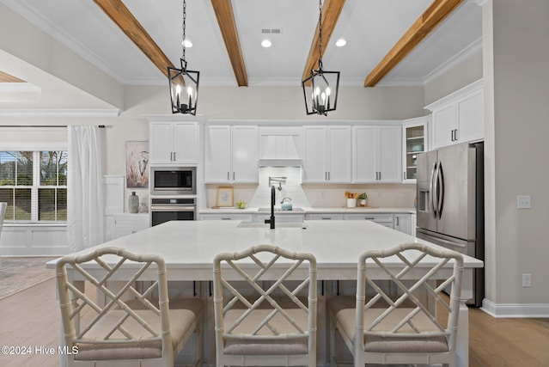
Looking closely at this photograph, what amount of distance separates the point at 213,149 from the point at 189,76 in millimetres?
2891

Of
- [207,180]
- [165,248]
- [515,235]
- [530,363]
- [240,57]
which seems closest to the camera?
[165,248]

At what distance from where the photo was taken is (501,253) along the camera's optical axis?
2.93m

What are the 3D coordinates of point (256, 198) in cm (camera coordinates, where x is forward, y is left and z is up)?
(527, 31, -25)

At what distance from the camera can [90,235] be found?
204 inches

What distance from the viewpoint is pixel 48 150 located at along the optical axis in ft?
18.3

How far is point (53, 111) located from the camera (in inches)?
209

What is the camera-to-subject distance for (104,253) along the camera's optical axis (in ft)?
4.10

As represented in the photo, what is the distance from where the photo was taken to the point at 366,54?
4225mm

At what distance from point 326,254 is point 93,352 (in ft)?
3.82

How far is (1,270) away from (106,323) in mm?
4493

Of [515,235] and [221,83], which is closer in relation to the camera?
[515,235]

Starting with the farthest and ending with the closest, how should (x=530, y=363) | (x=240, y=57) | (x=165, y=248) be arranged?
(x=240, y=57), (x=530, y=363), (x=165, y=248)

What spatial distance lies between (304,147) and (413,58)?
2.00m

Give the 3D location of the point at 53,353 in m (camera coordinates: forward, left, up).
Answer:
(2.34, 1.66, -1.28)

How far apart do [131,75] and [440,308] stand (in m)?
5.35

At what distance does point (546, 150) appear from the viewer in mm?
2955

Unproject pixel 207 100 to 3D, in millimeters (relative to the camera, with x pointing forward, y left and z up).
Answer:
(5252, 1131, 1393)

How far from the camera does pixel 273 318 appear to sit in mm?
1564

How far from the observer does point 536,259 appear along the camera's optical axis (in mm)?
2948

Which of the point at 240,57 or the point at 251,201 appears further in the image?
the point at 251,201

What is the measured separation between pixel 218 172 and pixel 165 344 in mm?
3757
